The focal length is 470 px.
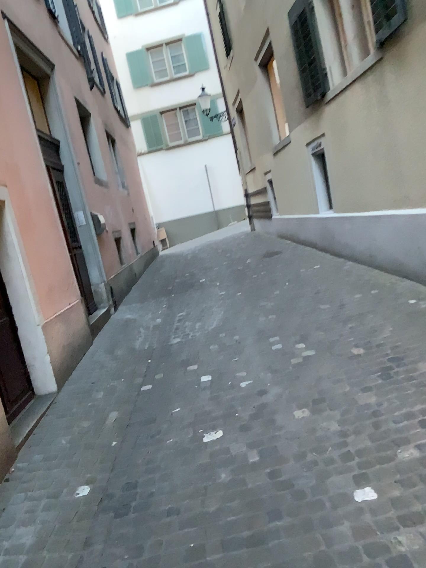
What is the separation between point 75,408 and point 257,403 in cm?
146

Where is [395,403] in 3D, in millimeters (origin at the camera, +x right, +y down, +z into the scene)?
(1040, 716, 2678)

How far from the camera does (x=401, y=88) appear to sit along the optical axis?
4535mm

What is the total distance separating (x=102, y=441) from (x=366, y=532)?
1789 mm

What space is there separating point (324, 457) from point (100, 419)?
1.71 m

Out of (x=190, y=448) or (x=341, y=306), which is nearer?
(x=190, y=448)

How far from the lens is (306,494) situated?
2143 mm

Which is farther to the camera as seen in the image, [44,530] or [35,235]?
[35,235]

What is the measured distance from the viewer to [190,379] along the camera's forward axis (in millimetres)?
3812

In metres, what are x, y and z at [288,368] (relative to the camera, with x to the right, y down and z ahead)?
(0.58, 0.68, 3.55)

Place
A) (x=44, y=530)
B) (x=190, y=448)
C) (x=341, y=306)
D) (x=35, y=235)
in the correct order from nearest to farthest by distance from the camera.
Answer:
(x=44, y=530) → (x=190, y=448) → (x=35, y=235) → (x=341, y=306)

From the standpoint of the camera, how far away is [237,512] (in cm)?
214

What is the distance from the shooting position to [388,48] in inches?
182

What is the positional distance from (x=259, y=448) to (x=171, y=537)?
71 centimetres

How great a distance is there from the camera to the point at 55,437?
3189mm

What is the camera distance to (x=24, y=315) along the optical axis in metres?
3.87

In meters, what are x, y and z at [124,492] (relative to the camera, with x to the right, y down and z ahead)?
(-0.46, 1.13, 2.48)

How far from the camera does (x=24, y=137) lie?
14.3ft

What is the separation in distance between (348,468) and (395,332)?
174 cm

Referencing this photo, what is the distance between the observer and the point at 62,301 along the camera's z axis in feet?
15.0

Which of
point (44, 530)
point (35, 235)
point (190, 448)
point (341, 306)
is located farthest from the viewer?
point (341, 306)

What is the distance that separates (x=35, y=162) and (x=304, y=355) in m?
3.14
